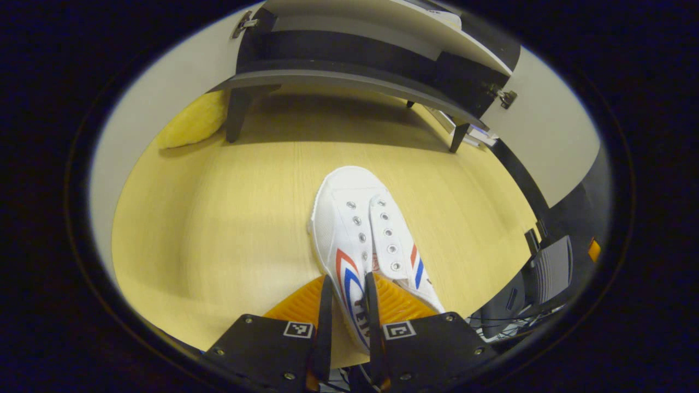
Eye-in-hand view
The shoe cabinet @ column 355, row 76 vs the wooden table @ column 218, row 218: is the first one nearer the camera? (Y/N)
N.
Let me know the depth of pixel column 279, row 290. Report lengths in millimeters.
Approximately 135 mm.
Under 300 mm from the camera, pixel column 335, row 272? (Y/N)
Y.
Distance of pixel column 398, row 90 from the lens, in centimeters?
Approximately 19.2 cm.
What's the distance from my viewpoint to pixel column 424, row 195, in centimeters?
Approximately 24.6 cm.
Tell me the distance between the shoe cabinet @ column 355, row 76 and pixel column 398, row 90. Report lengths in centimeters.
Approximately 6.5 cm.
